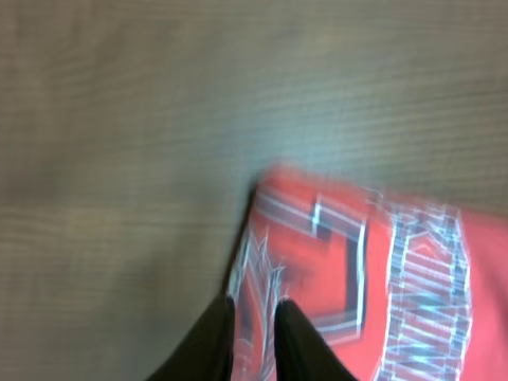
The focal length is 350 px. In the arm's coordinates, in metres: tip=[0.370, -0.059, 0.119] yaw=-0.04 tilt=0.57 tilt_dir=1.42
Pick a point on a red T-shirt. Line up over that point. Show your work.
Red T-shirt: pixel (415, 276)
Spot straight below the gripper: (240, 266)
Offset right in the image ≈ 0.112 m
Offset up in the image ≈ -0.006 m
Image right, in the arm's axes = (cos(yaw), sin(yaw)) = (cos(-0.04), sin(-0.04)) = (0.999, -0.040)
Image up, in the arm's axes = (-sin(yaw), cos(yaw)) = (0.040, 0.999)
Move = offset right · image right + offset up · image up = 0.112 · (0.999, -0.040) + (-0.006) · (0.040, 0.999) = (0.112, -0.010) m
Goal = tip + move = (0.370, -0.059) + (0.112, -0.010) = (0.482, -0.069) m
Distance to move = √(0.112² + (-0.010)²) = 0.112 m
Lined up before the move (within 0.02 m)? 0.112 ≥ 0.02, so no
